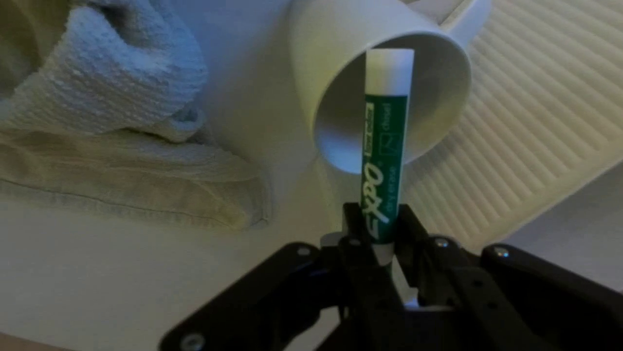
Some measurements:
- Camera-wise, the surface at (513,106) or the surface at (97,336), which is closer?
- the surface at (513,106)
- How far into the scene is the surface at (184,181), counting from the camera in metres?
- 0.313 m
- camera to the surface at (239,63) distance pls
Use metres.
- 0.249 m
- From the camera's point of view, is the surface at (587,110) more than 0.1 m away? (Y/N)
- Y
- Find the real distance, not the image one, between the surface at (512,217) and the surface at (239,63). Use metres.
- 0.194 m
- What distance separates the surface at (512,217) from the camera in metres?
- 0.182 m
